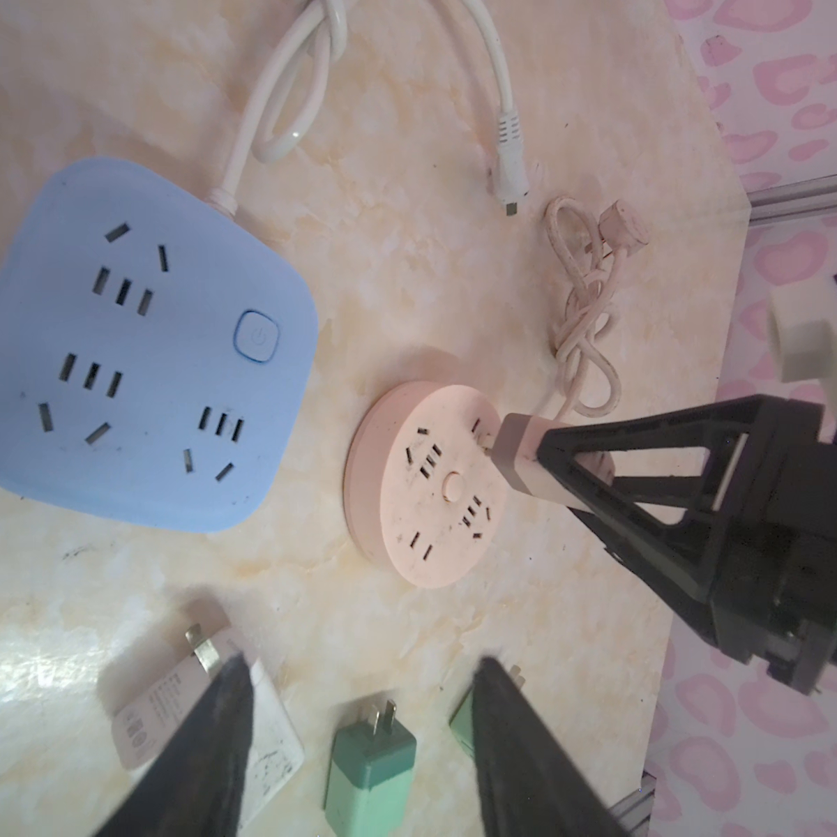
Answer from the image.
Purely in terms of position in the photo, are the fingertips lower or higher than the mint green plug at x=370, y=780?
higher
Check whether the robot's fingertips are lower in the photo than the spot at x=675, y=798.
no
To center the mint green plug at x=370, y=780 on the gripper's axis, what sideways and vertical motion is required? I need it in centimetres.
0.4 right and 16.5 down
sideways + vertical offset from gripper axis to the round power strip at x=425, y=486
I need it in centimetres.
3.2 right and 4.4 down
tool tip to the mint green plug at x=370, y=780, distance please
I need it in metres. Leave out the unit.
0.178
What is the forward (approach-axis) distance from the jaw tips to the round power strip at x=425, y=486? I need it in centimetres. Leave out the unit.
12.9
